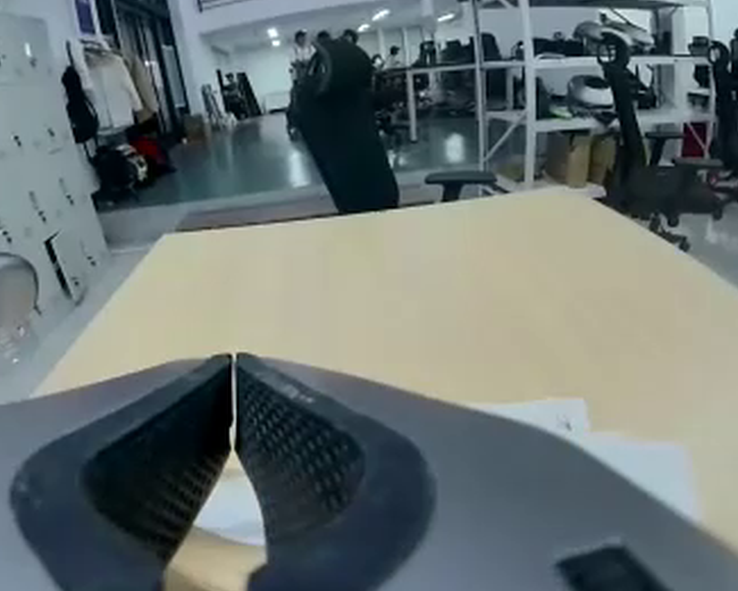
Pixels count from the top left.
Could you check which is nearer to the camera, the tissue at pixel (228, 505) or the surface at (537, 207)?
It's the tissue at pixel (228, 505).
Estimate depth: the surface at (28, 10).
Estimated at 1031 mm.
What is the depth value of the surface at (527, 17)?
Estimated at 1494 mm.
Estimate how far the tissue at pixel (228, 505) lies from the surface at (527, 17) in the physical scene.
Best guess: 2223 mm.
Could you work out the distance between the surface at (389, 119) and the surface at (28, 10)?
3669 mm or so.
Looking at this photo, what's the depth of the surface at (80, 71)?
1547 mm.
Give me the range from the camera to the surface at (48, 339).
1358 mm.
